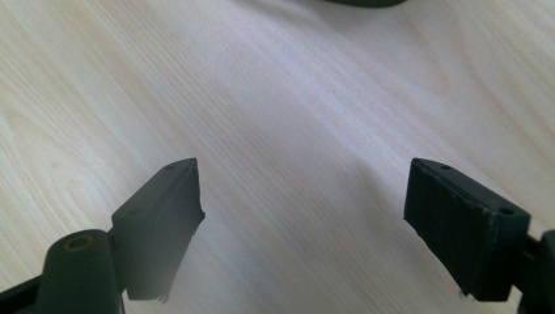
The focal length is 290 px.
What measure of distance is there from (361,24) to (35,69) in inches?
6.69

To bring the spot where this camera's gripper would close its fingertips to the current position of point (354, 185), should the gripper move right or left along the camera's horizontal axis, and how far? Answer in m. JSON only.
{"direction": "right", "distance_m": 0.027}

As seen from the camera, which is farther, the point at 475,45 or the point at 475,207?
the point at 475,45

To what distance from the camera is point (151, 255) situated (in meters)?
0.066

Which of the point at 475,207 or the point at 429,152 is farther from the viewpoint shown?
the point at 429,152

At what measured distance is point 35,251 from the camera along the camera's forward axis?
15.0 centimetres

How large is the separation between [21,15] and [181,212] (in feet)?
0.516

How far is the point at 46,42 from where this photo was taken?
0.491 feet

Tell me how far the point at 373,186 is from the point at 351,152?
0.019 meters

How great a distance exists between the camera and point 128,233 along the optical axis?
0.064 meters

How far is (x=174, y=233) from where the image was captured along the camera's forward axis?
0.078 meters

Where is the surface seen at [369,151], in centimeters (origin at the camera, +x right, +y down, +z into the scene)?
(4.3, -0.3, 13.3)

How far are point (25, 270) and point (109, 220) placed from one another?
0.179ft

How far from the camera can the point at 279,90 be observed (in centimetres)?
13.8

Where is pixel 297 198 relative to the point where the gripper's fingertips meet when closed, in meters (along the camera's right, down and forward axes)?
(0.001, 0.013, 0.024)

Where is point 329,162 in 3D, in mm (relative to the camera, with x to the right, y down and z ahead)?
(25, 3, 135)

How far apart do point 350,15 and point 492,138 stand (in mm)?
87

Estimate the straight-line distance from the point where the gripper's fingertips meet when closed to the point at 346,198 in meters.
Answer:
0.035

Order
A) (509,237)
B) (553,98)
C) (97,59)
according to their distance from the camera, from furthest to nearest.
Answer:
(97,59), (553,98), (509,237)

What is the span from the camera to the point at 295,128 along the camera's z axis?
137 millimetres

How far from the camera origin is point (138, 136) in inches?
5.69

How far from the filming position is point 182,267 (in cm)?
14.3

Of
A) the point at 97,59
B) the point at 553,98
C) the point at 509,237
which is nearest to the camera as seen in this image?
the point at 509,237

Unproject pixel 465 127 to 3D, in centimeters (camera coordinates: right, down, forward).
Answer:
(8.6, -1.3, 12.9)

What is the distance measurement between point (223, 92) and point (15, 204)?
12.8 cm

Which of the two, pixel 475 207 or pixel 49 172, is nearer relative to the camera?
pixel 475 207

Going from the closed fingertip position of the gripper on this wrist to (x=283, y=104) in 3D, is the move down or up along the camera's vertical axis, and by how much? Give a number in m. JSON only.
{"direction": "up", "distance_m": 0.032}
